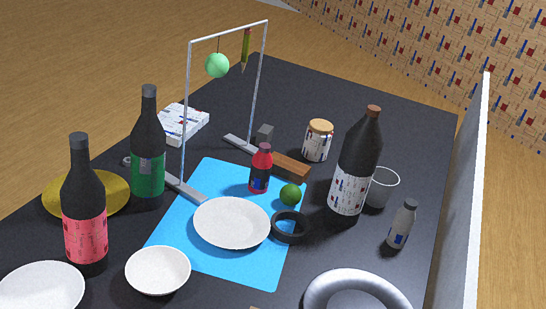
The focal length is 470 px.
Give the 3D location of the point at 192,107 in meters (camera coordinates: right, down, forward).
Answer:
(-0.261, -0.152, 1.537)

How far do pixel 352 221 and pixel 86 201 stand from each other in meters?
0.622

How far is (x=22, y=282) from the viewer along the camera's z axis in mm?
865

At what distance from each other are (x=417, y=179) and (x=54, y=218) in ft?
3.192

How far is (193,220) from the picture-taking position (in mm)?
1063

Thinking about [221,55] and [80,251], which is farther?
[221,55]

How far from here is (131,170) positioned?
1050 millimetres

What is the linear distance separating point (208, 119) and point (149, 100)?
0.510 meters

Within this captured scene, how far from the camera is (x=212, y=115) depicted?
1515mm

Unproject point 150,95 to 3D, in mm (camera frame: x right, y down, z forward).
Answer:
(-247, -119, 958)

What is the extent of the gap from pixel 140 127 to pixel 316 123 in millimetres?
539

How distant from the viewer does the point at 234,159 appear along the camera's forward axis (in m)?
1.329

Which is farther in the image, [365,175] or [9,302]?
[365,175]

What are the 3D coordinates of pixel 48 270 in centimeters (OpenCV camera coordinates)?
(-42.2, 21.8, 88.9)

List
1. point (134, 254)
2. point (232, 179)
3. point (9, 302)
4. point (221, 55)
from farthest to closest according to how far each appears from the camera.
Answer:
point (232, 179), point (221, 55), point (134, 254), point (9, 302)

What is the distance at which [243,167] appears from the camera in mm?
1304

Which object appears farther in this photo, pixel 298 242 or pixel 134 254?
pixel 298 242

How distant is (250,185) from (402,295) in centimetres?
45.3

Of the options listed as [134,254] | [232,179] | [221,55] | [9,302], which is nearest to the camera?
[9,302]

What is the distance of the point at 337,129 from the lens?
5.145ft

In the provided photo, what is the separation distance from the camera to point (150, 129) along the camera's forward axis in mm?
990

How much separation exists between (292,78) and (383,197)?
78.5cm

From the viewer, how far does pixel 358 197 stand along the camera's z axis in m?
1.108
